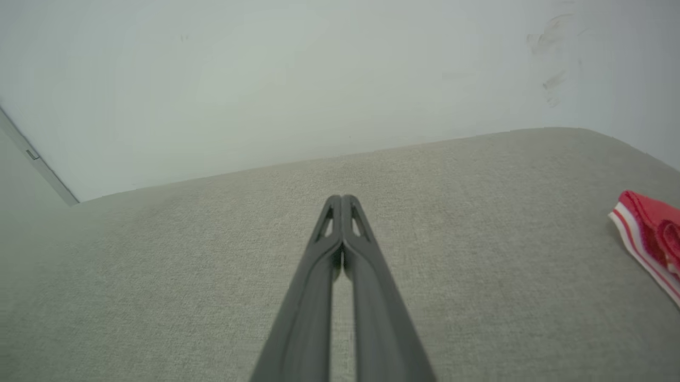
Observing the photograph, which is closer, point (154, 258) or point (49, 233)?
point (154, 258)

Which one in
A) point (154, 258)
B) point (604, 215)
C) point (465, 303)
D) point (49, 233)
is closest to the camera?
point (465, 303)

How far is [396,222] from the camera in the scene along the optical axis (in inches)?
10.73

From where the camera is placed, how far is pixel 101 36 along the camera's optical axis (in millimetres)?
566

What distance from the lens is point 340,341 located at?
0.604 feet

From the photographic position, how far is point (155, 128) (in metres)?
0.68

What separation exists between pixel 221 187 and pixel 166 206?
0.297 ft

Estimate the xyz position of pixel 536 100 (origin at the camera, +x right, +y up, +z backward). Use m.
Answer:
(0.426, 0.192, -0.549)

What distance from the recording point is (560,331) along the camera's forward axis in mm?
163

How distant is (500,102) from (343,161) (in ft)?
1.28

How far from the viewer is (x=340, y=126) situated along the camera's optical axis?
0.62m

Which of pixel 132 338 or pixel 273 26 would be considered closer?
pixel 132 338

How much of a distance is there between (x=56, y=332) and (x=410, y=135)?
64.7 centimetres

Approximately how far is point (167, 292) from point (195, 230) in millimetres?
97

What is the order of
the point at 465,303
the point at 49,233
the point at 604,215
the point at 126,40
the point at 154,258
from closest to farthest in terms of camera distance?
the point at 465,303 → the point at 604,215 → the point at 154,258 → the point at 49,233 → the point at 126,40

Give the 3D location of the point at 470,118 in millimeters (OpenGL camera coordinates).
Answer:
(298, 160, -584)

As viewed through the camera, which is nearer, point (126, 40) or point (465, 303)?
point (465, 303)

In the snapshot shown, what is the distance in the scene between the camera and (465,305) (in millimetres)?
189

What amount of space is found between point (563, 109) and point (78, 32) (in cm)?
110.9

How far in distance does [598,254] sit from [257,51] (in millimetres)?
626

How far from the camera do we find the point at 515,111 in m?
0.57

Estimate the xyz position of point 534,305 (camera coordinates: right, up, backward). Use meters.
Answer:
(0.138, -0.082, -0.179)

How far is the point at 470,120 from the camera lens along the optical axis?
1.925 ft
